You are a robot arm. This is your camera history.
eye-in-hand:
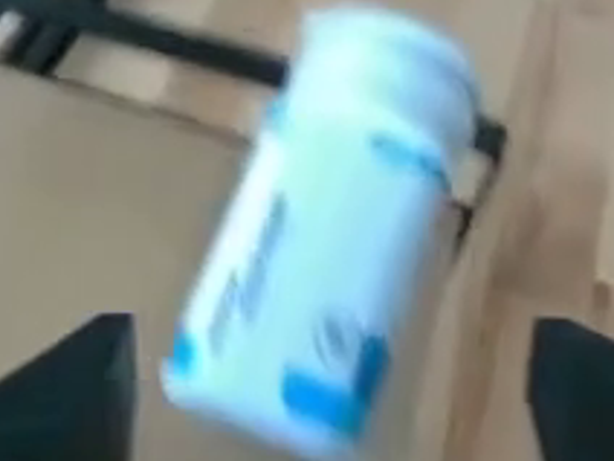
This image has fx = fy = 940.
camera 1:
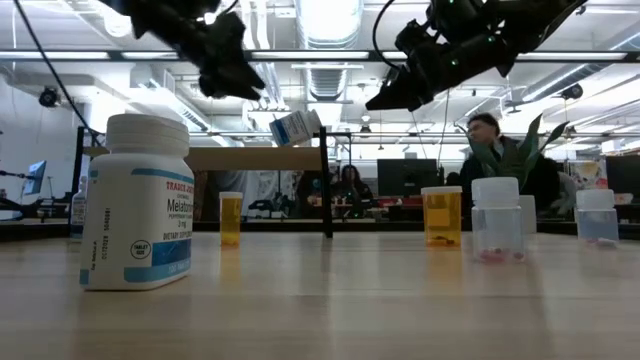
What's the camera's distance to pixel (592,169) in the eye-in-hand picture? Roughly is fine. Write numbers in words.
Forty-five centimetres.
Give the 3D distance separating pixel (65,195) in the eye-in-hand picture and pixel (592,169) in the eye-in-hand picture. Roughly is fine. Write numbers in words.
Twenty-five centimetres.
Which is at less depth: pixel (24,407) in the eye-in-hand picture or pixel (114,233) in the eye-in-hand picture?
Pixel (24,407) in the eye-in-hand picture.
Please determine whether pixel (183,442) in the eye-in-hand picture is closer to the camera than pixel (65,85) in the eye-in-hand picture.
Yes.
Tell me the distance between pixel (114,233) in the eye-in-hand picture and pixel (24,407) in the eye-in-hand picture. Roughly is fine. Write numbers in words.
Thirty-three centimetres.
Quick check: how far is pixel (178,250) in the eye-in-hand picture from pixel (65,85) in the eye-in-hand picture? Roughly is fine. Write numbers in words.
Eleven centimetres.
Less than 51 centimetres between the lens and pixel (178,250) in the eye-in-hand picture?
Yes.
